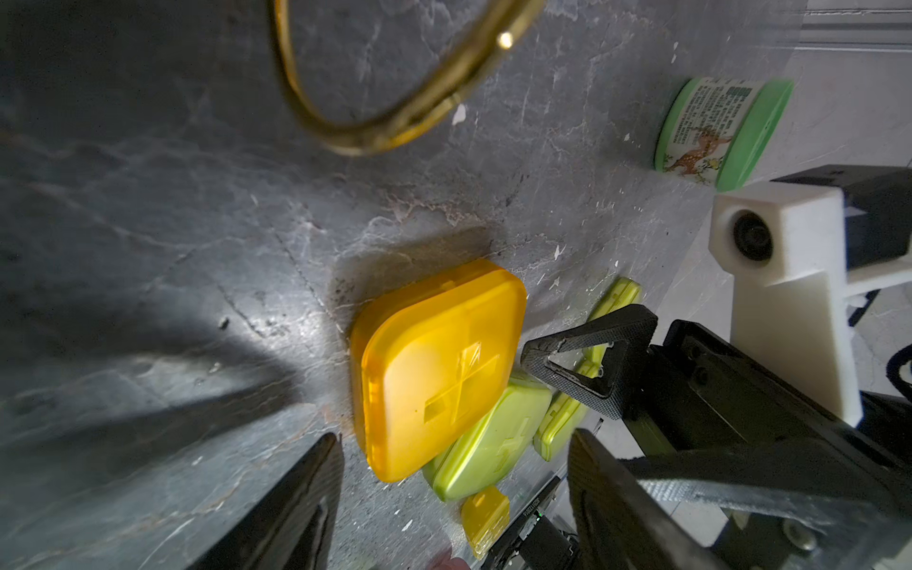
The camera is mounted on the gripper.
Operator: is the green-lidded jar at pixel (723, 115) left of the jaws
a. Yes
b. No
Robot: b
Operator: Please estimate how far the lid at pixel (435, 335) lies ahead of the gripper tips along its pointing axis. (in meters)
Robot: 0.016m.
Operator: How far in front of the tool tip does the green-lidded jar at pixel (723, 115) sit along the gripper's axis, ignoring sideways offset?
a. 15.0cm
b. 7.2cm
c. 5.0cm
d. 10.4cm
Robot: a
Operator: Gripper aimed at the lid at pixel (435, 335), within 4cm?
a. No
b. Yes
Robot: b
